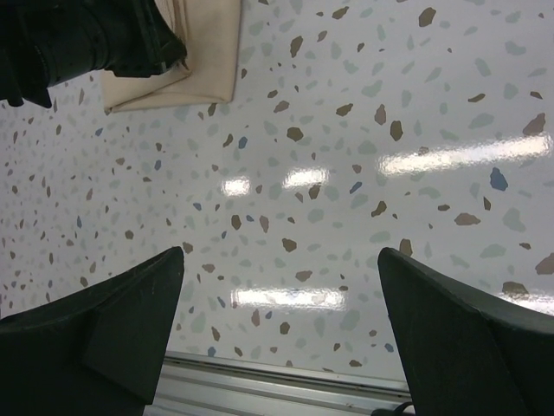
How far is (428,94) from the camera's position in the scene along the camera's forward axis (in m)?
0.329

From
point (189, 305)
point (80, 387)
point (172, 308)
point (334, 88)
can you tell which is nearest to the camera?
point (80, 387)

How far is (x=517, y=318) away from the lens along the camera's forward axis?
2.77 inches

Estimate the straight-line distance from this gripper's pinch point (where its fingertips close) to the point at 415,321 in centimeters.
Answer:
6.2

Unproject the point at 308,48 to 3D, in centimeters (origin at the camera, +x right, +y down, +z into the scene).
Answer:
(2.8, -18.6, 38.4)

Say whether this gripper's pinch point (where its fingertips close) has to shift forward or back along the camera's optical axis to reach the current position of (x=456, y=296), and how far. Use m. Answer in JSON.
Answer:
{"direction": "back", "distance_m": 0.061}

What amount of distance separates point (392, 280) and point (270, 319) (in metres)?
0.298

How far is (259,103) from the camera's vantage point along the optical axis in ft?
1.354

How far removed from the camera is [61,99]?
1.935ft

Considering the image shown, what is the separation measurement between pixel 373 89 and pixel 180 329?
1.278ft

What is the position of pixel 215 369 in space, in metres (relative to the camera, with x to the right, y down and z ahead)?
(-0.088, 0.203, 0.440)

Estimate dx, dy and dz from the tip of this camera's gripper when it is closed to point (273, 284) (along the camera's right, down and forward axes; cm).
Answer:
(-1.0, 6.6, 25.3)

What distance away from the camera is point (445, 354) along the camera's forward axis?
89 mm

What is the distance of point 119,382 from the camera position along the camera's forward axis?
9.1 cm

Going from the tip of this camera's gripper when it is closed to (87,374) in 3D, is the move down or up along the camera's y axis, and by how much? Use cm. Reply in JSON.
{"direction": "down", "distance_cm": 1.9}

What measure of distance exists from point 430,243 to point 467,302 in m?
0.262

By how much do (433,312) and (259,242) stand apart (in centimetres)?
32.4

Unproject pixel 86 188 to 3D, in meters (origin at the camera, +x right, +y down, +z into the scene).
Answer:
(-0.327, -0.041, 0.558)

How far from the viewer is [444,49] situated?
12.69 inches

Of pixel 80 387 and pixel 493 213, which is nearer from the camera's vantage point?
pixel 80 387

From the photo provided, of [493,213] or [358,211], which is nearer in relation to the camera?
[493,213]

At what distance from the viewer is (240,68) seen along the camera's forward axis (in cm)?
42.5

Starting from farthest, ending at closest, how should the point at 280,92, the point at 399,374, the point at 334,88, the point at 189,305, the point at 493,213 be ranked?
the point at 189,305 → the point at 280,92 → the point at 334,88 → the point at 399,374 → the point at 493,213

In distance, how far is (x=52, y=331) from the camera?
0.065 m

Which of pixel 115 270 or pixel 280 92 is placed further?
pixel 115 270

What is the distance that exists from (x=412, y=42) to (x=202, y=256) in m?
0.345

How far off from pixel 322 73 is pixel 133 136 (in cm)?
30.2
